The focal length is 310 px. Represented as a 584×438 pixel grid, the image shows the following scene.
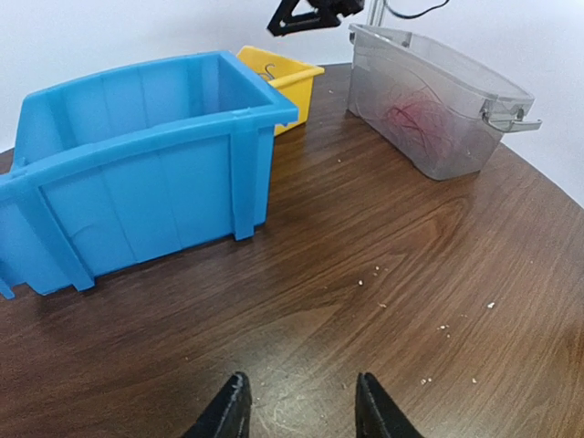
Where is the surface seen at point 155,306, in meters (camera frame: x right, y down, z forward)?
(-0.103, 0.056, 0.199)

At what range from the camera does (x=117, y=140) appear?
141mm

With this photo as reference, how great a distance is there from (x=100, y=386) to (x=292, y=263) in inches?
6.66

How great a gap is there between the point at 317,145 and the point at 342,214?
118 millimetres

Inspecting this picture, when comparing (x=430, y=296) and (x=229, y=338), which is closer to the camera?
(x=229, y=338)

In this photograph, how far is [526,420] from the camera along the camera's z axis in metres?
0.16

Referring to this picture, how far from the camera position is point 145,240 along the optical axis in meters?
0.21

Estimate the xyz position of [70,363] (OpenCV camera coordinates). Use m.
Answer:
(-0.157, 0.093, 0.156)

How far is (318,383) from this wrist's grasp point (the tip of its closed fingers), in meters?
0.10

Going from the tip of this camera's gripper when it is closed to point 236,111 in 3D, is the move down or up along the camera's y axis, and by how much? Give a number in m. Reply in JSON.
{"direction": "up", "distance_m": 0.122}

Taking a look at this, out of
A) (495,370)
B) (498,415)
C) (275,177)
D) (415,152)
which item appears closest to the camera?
(498,415)

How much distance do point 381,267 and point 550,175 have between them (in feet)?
1.53

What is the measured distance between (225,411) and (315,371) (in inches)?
5.01

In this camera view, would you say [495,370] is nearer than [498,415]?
No

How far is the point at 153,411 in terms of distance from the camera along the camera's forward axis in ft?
0.49

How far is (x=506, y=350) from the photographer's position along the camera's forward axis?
0.20 metres

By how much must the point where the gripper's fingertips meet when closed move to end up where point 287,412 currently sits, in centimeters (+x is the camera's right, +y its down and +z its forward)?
(-0.8, 5.9, 7.0)

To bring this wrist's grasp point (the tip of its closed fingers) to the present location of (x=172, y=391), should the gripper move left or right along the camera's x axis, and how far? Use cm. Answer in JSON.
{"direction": "left", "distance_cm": 8.0}

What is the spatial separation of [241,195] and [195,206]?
0.110 feet

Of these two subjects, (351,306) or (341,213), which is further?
(341,213)

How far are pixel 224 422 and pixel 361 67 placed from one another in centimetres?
41.6

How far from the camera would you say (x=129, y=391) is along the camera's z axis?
6.09 inches

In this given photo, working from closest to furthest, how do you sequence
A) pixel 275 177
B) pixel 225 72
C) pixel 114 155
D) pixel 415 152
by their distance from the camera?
pixel 114 155, pixel 225 72, pixel 275 177, pixel 415 152

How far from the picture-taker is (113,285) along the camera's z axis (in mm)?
204

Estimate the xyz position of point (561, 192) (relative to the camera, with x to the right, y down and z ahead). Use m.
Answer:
(0.450, -0.061, 0.393)

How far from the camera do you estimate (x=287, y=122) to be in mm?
185

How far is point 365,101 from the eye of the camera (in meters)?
0.40
